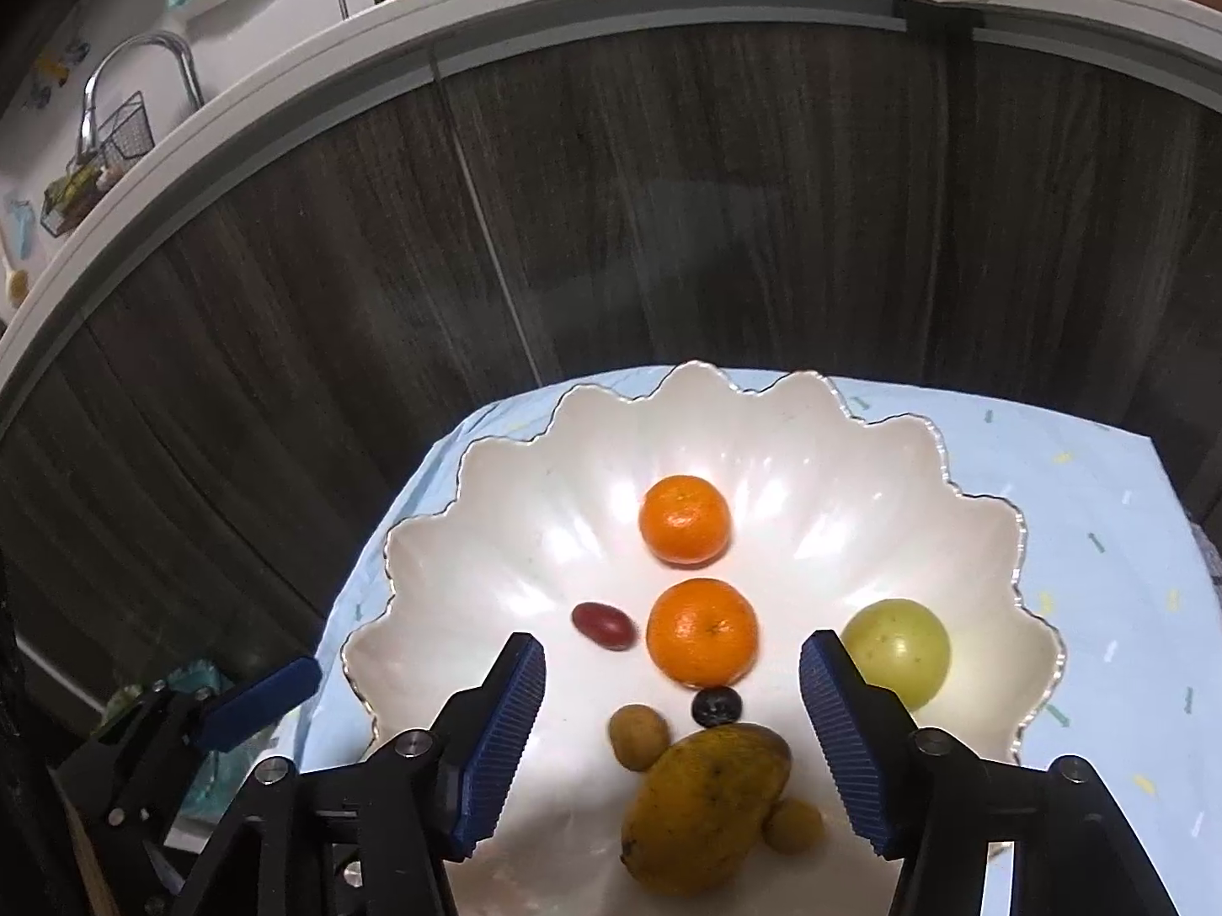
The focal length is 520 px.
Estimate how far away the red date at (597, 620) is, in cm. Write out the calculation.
Actual span ≈ 3.3 cm
Edge pixels: (575, 607), (635, 643)
Span in pixels = √((635 − 575)² + (643 − 607)²) = 70 px
Depth = focal length × actual span ÷ span in pixels = 520 × 3.3 ÷ 70 = 24.5 cm
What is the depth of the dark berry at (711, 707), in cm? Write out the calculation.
Actual span ≈ 2.1 cm
Edge pixels: (692, 713), (742, 700)
Span in pixels = √((742 − 692)² + (713 − 700)²) = 52 px
Depth = focal length × actual span ÷ span in pixels = 520 × 2.1 ÷ 52 = 21.0 cm
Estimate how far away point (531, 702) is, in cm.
10.5
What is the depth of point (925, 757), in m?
0.069
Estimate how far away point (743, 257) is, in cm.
42.1
